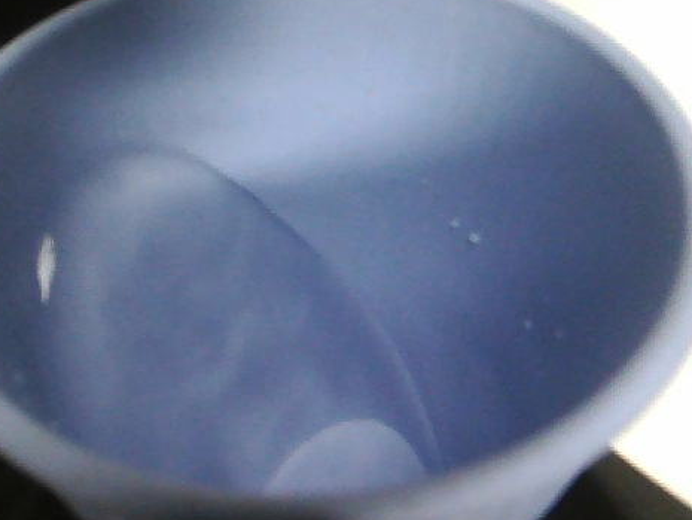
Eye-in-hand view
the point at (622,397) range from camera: 64 millimeters.
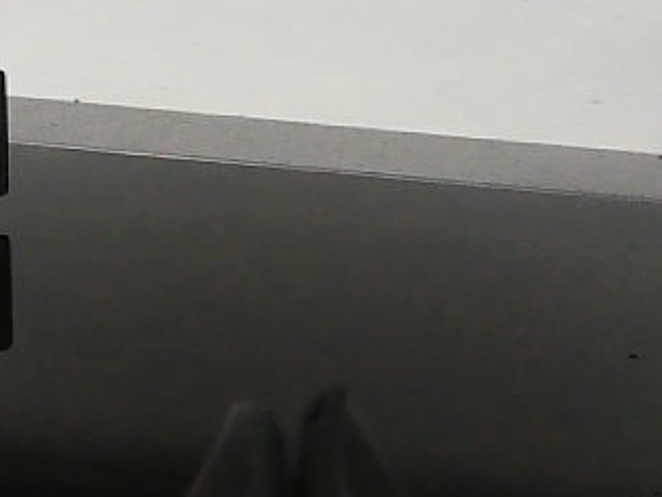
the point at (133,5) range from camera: 555 millimeters.
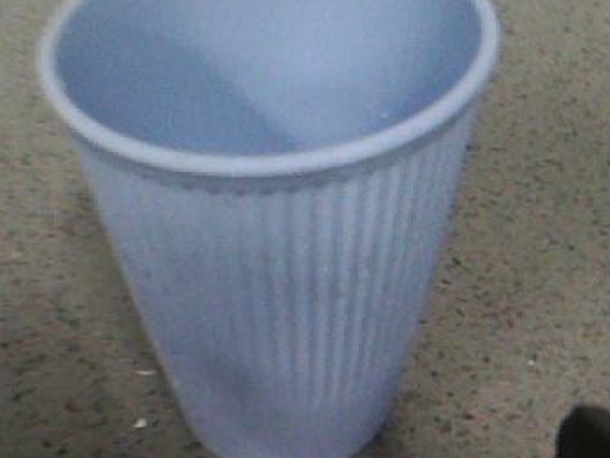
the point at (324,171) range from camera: 136 millimeters.
